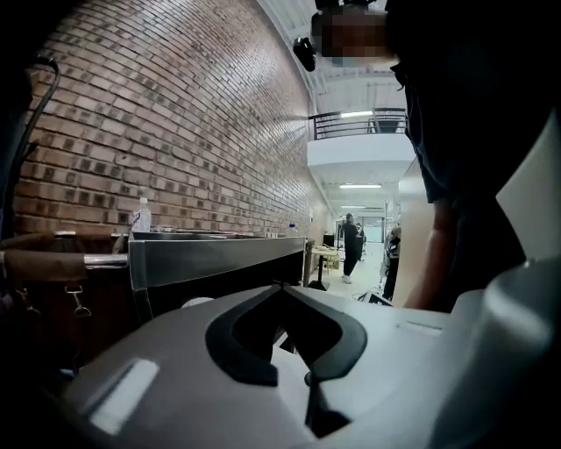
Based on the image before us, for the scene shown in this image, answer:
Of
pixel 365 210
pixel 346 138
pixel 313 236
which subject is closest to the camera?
pixel 346 138

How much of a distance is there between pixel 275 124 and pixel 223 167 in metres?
1.086

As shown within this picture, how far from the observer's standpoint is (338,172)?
9.256 feet

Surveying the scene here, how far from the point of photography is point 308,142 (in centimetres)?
264.2

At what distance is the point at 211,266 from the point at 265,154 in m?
1.271

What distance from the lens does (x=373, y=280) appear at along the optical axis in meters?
2.741

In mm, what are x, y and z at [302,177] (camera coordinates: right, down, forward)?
(423, -859, 2408)

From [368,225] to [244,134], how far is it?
17.847 ft

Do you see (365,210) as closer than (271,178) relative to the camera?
No

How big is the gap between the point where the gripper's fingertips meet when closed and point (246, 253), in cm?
26.6

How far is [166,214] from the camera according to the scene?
519 mm

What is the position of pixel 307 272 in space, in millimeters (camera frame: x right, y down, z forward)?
(185, 342, 872)

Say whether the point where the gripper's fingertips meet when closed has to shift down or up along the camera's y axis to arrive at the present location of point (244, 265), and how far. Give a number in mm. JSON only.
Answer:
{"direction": "down", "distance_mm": 63}

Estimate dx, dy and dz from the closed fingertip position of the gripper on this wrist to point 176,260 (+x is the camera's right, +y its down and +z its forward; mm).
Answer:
(-193, 13, 86)

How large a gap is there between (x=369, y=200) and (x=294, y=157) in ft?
12.442

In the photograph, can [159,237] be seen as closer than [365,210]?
Yes

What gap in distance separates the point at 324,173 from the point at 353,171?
2.205ft

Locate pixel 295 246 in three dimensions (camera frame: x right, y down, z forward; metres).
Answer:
(0.076, 0.119, 0.646)

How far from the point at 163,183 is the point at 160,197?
0.225ft

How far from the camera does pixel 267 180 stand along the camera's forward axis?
4.350 feet

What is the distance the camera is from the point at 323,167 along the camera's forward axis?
2.656 meters

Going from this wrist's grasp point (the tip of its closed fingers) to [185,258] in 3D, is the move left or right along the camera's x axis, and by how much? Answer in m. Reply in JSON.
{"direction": "left", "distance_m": 0.184}

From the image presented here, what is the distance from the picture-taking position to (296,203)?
2152mm

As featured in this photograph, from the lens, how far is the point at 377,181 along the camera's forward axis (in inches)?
118.22

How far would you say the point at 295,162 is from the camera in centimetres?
204.1

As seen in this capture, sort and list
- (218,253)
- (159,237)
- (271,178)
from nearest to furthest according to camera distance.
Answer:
1. (218,253)
2. (159,237)
3. (271,178)
